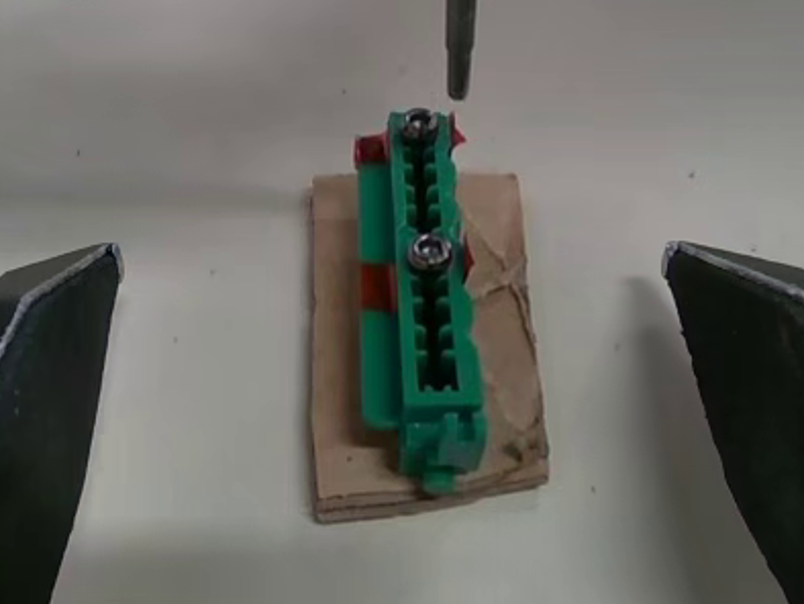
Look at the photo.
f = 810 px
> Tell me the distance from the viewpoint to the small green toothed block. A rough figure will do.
Looks like 9 cm.
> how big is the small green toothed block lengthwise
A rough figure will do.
Approximately 5 cm.
